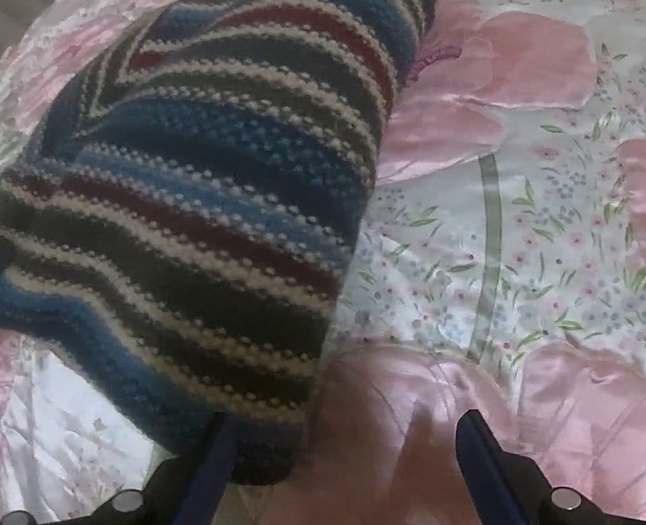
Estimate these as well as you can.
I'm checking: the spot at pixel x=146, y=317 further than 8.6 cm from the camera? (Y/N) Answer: Y
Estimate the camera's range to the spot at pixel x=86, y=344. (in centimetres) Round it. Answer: 15
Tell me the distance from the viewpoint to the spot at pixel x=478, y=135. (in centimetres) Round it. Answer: 19
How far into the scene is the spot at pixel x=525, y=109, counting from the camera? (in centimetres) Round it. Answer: 18
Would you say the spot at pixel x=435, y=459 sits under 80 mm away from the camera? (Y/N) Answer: N
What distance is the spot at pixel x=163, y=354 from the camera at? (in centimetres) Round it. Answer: 14
